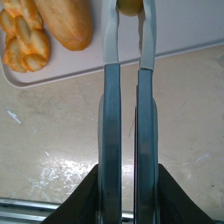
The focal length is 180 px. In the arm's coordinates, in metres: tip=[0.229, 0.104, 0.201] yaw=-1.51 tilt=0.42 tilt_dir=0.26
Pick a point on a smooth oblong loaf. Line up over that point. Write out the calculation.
Smooth oblong loaf: pixel (65, 21)
Going straight down, the gripper lands at: (140, 122)
Offset right in the picture ≈ -0.098 m
Offset up in the picture ≈ 0.143 m
Picture right, in the arm's axes = (cos(yaw), sin(yaw)) = (cos(-1.51), sin(-1.51)) = (0.061, -0.998)
Picture up, in the arm's axes = (-sin(yaw), cos(yaw)) = (0.998, 0.061)
Move = offset right · picture right + offset up · picture up = -0.098 · (0.061, -0.998) + 0.143 · (0.998, 0.061) = (0.137, 0.107) m
Target = tip + move = (0.229, 0.104) + (0.137, 0.107) = (0.366, 0.211) m
Distance to move = √(0.137² + 0.107²) = 0.174 m
Already lined up (within 0.02 m)? 0.174 ≥ 0.02, so no
